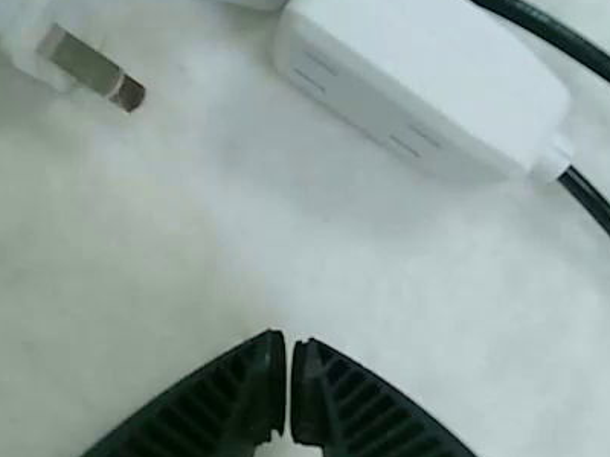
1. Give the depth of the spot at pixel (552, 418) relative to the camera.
13.2 cm.
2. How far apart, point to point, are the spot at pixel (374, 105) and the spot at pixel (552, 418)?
7.0 cm.
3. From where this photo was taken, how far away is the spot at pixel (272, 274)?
13.4 cm.
